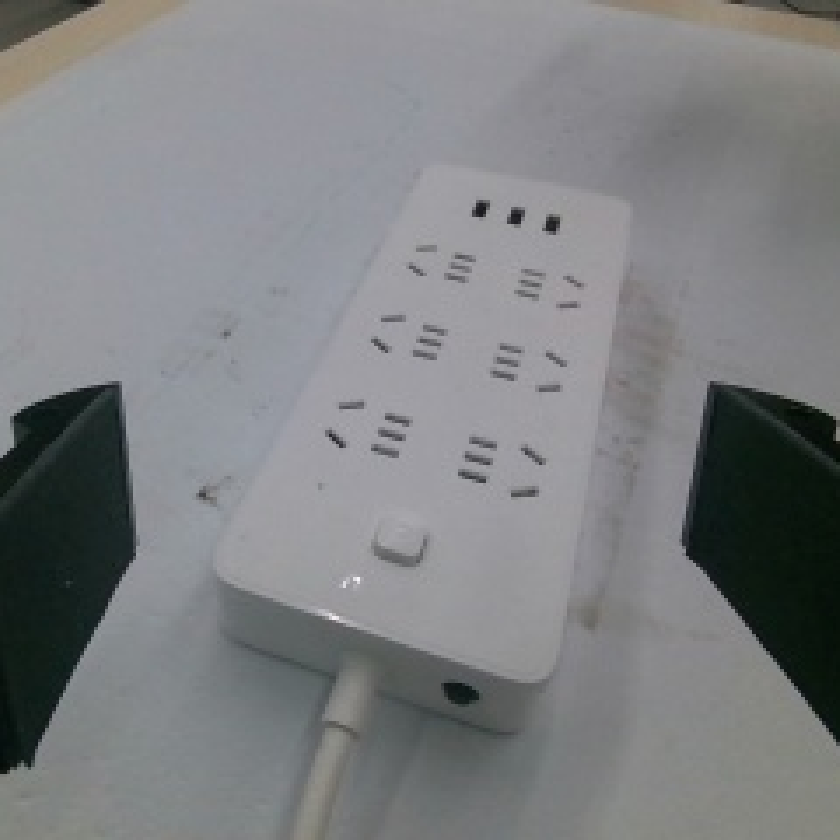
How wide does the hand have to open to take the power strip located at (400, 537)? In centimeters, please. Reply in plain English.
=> To grasp the power strip located at (400, 537), the gripper must open about 8.3 cm.
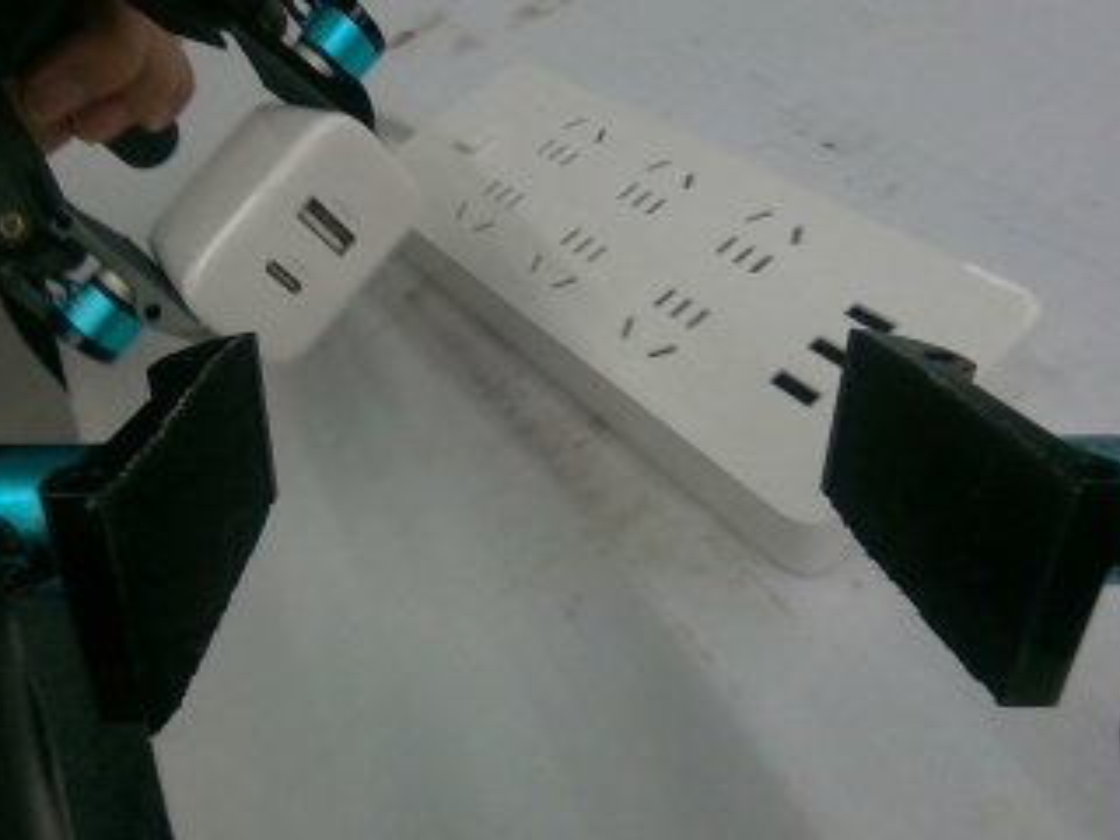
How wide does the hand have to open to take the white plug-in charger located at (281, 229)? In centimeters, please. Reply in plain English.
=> To grasp the white plug-in charger located at (281, 229), the gripper must open about 5.2 cm.
